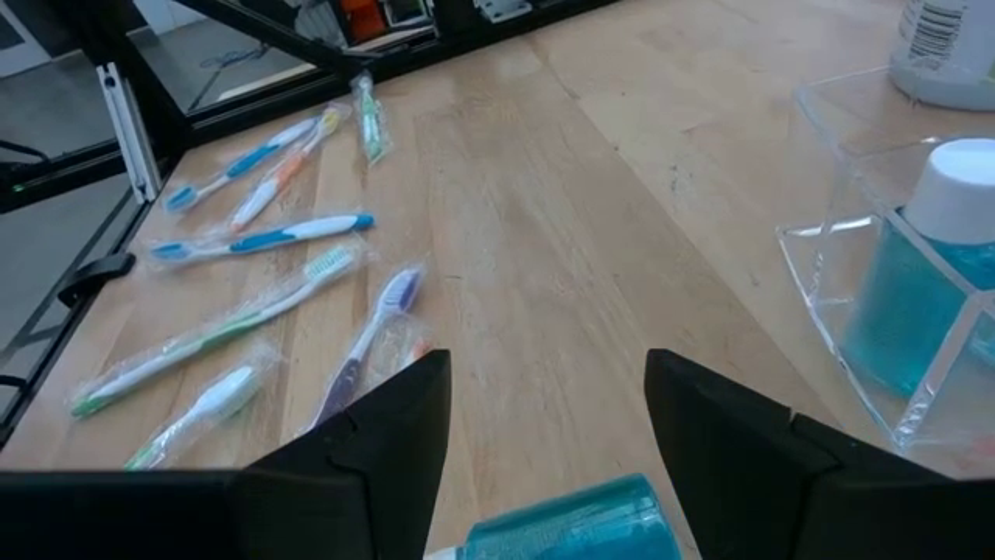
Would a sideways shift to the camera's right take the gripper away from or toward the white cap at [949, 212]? Toward
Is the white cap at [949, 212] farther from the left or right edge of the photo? Left
